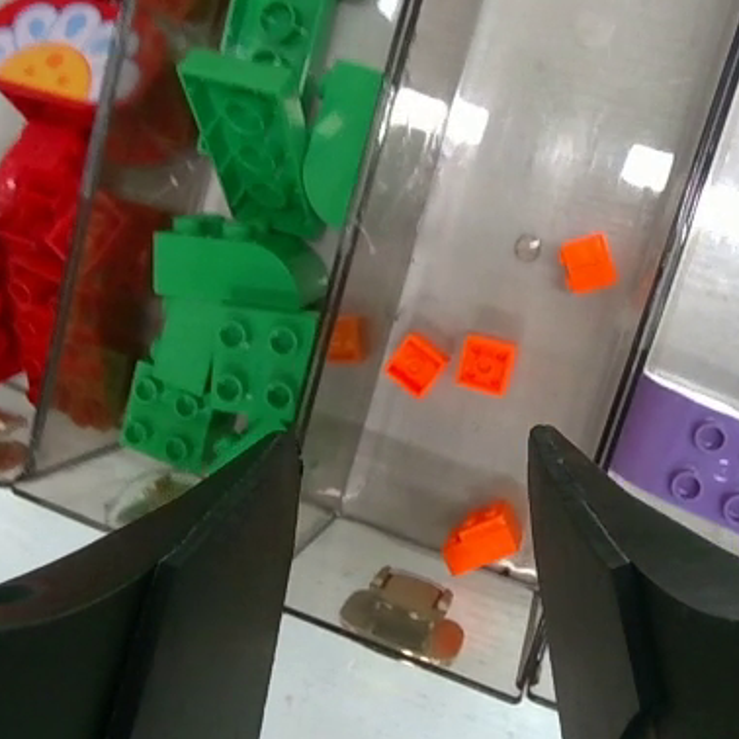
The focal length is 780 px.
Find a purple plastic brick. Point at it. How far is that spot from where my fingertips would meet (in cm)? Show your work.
Where the fingertips would meet: pixel (412, 446), depth ≈ 14.9 cm
Purple plastic brick: pixel (716, 466), depth ≈ 22.3 cm
Ahead = object depth - fingertip depth = 22.3 - 14.9 = 7.4 cm
Right of the fingertips ≈ 8.5 cm
Down from the fingertips ≈ 1.6 cm
Straight-line distance = √(ahead² + right² + down²) = √(7.4² + 8.5² + 1.6²) = 11.4 cm
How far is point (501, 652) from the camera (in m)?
0.216
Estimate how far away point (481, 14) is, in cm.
24.3
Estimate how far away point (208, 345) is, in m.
0.240
